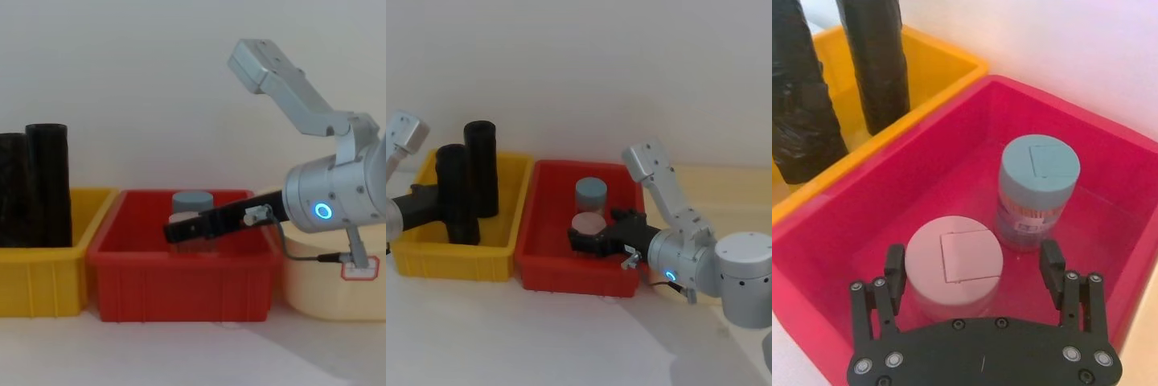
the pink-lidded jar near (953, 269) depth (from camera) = 15.2cm
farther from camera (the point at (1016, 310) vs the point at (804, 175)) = the point at (804, 175)
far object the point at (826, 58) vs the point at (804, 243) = the point at (826, 58)
